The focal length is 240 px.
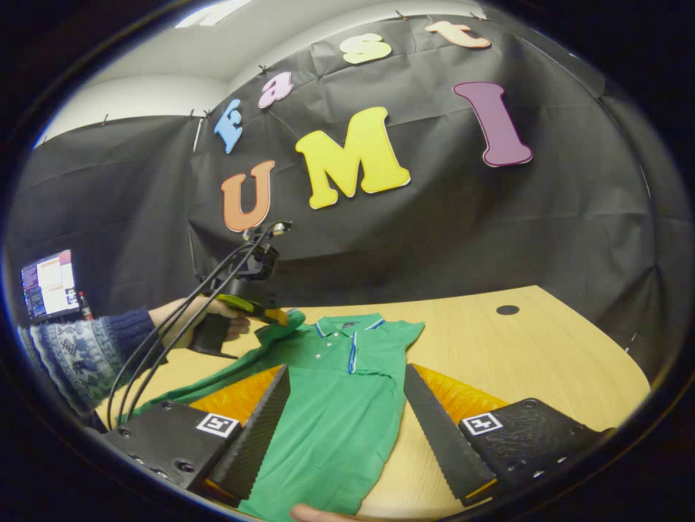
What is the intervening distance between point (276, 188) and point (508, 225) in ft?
2.633

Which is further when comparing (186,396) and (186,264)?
(186,264)

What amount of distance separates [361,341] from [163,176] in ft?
4.679

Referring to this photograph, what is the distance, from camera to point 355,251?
723mm

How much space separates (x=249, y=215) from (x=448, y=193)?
751mm

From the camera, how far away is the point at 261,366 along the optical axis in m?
0.398

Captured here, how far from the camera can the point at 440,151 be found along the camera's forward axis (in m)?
0.524

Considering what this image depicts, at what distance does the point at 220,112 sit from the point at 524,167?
160.5 centimetres

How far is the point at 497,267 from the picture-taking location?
55.1 centimetres

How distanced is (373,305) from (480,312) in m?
0.324

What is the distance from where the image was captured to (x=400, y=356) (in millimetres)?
359

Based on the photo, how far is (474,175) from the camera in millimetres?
506

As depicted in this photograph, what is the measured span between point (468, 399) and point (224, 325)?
337mm

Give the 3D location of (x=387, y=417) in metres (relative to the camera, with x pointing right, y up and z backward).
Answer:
(0.050, -0.217, -0.221)

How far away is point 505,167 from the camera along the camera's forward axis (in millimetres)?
455

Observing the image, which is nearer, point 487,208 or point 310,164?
point 487,208

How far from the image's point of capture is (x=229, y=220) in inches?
36.97

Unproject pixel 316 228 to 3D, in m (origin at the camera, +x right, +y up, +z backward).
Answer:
(-0.103, 0.126, -0.770)

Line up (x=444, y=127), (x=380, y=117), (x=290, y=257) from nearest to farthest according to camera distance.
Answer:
(x=444, y=127)
(x=380, y=117)
(x=290, y=257)

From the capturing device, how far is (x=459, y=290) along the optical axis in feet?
2.029

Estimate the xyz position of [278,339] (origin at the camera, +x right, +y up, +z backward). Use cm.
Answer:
(-16.5, -21.1, -50.7)

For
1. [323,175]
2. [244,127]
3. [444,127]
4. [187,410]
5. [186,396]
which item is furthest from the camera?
[244,127]

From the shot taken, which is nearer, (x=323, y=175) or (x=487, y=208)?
(x=487, y=208)
